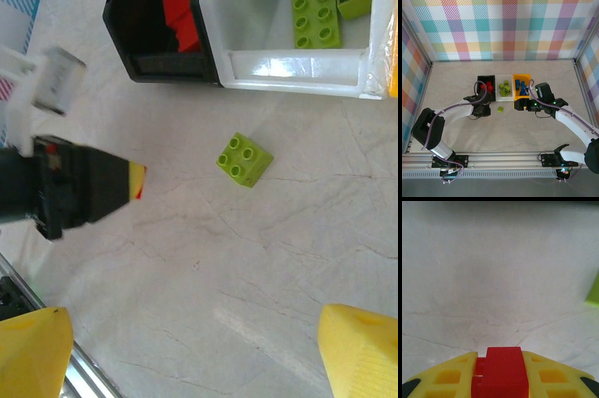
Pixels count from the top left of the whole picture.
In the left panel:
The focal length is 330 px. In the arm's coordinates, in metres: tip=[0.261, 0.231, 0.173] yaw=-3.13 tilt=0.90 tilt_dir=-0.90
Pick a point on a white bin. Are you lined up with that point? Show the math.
White bin: at (300, 67)
Going straight down, the gripper lands at: (340, 289)
Gap right in the image ≈ 0.002 m
Gap up in the image ≈ 0.142 m
Image right, in the arm's axes = (cos(yaw), sin(yaw)) = (cos(-3.13), sin(-3.13)) = (-1.000, -0.012)
Image up, in the arm's axes = (-sin(yaw), cos(yaw)) = (0.012, -1.000)
Move = gap right × image right + gap up × image up = 0.002 × (-1.000, -0.012) + 0.142 × (0.012, -1.000) = (0.000, -0.142) m
Target = tip + move = (0.261, 0.231) + (0.000, -0.142) = (0.261, 0.089) m
Distance to move = √(0.000² + (-0.142)²) = 0.142 m
Lined up (within 0.02 m)? 0.142 ≥ 0.02, so no
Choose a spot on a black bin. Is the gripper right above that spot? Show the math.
Black bin: at (172, 67)
Going straight down, the gripper lands at: (340, 289)
Gap right in the image ≈ -0.111 m
Gap up in the image ≈ 0.191 m
Image right, in the arm's axes = (cos(yaw), sin(yaw)) = (cos(-3.13), sin(-3.13)) = (-1.000, -0.012)
Image up, in the arm's axes = (-sin(yaw), cos(yaw)) = (0.012, -1.000)
Move = gap right × image right + gap up × image up = -0.111 × (-1.000, -0.012) + 0.191 × (0.012, -1.000) = (0.113, -0.190) m
Target = tip + move = (0.261, 0.231) + (0.113, -0.190) = (0.374, 0.041) m
Distance to move = √(0.113² + (-0.190)²) = 0.221 m
Lined up (within 0.02 m)? 0.221 ≥ 0.02, so no
